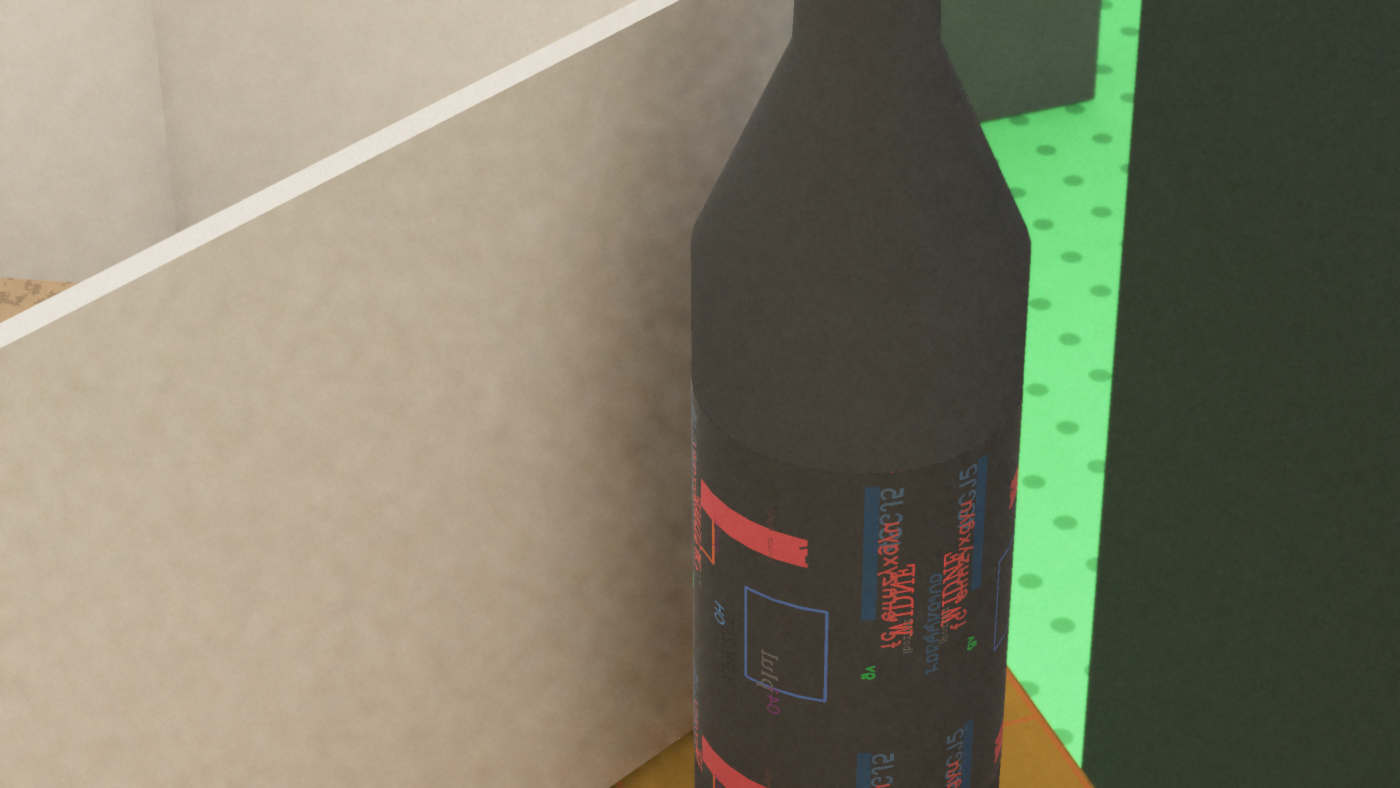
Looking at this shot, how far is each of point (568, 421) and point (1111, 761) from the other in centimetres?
83.7

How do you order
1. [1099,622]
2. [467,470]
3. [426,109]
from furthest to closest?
[1099,622], [467,470], [426,109]

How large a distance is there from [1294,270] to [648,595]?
0.525 m

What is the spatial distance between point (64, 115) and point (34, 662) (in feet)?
1.071

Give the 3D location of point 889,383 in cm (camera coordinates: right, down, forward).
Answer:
(4.1, -0.2, 74.0)

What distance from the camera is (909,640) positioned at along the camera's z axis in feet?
2.570

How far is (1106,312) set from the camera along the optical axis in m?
2.223

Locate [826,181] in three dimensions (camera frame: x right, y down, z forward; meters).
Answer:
(0.027, -0.045, 0.728)

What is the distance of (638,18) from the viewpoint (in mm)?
775

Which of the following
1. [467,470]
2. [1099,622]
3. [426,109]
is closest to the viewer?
[426,109]

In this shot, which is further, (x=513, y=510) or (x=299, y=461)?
(x=513, y=510)

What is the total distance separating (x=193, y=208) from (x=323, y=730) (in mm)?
293

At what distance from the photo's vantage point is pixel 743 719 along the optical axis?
80.8 centimetres

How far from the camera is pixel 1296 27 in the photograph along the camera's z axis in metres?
1.282

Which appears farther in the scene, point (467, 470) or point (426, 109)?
point (467, 470)

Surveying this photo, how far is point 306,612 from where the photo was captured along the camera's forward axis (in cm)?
77.0

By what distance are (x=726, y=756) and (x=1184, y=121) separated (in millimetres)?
630

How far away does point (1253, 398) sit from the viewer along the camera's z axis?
1382mm

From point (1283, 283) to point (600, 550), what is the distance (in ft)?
1.827

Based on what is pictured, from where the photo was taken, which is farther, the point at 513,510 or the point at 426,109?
the point at 513,510

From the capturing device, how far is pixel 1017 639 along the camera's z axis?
76.76 inches

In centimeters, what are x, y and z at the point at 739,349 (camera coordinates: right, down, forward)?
(0.9, -1.0, 74.9)

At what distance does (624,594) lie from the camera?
86.1 cm
